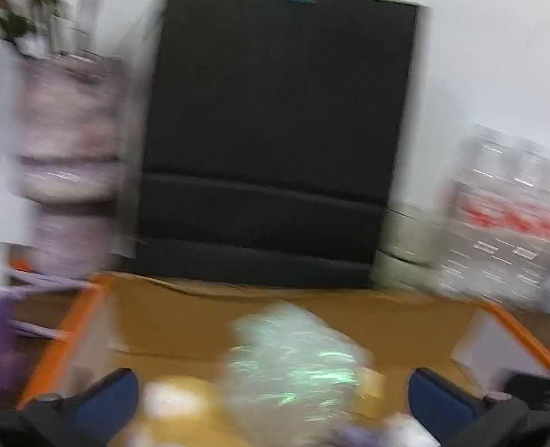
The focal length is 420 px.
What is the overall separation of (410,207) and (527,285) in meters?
0.21

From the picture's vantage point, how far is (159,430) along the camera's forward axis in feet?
0.53

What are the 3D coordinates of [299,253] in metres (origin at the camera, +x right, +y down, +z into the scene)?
(0.024, 0.029, 0.411)

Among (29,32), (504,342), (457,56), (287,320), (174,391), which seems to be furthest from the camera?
(457,56)

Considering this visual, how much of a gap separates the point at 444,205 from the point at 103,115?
1.353ft

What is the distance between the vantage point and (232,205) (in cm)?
39.8

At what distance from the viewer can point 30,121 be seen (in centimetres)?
35.8

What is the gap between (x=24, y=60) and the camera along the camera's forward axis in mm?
345

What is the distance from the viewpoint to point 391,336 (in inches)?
13.30

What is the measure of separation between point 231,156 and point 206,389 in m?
0.24

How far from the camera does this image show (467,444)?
68 mm

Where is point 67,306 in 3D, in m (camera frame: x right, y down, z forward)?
(-0.204, 0.077, 0.371)

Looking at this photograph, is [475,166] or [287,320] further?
[475,166]

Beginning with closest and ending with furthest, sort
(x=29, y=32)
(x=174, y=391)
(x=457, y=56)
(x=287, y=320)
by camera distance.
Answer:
(x=287, y=320) < (x=174, y=391) < (x=29, y=32) < (x=457, y=56)

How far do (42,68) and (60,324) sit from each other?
24.3cm

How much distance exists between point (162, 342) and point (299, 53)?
0.920 feet

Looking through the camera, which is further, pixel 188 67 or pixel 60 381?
pixel 188 67

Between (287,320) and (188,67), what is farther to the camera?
(188,67)

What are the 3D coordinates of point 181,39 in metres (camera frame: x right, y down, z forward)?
(-0.085, -0.171, 0.357)

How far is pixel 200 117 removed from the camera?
377 millimetres

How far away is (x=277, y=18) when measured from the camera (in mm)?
363

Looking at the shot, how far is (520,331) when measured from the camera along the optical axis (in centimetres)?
29.0

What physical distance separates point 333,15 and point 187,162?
0.641ft
